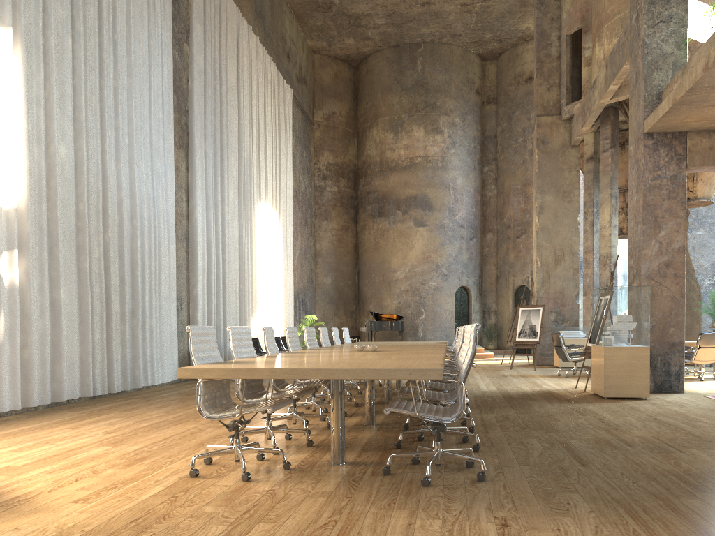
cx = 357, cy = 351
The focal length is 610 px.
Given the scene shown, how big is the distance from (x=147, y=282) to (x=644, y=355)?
25.4ft

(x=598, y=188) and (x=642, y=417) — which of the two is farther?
(x=598, y=188)

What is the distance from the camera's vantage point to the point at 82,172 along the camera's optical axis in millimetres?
8341

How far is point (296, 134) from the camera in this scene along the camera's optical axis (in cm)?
2087

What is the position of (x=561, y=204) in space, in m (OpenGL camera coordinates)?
(5.30, 3.79, -15.92)

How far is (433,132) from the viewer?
22759mm

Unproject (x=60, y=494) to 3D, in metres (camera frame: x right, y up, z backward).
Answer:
(-1.80, -0.87, -3.73)

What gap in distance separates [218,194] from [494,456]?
10340 mm

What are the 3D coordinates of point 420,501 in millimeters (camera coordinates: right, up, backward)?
(361, -861, -3509)

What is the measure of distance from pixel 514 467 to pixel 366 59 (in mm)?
22924

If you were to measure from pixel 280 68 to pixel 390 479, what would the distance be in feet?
58.6

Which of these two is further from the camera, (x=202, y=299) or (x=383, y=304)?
(x=383, y=304)

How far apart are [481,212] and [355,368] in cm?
2194

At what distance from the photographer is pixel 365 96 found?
2394 centimetres

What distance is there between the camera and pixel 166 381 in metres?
10.9

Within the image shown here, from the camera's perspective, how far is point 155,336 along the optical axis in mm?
10504

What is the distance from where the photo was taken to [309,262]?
898 inches

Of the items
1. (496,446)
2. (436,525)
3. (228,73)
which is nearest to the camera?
(436,525)

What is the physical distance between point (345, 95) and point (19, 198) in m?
19.3

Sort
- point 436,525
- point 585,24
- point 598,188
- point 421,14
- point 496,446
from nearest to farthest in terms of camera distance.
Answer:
point 436,525 → point 496,446 → point 585,24 → point 598,188 → point 421,14

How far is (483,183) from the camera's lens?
24.4m

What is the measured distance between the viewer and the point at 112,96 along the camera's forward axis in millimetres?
9139

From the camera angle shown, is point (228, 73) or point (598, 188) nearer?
point (228, 73)
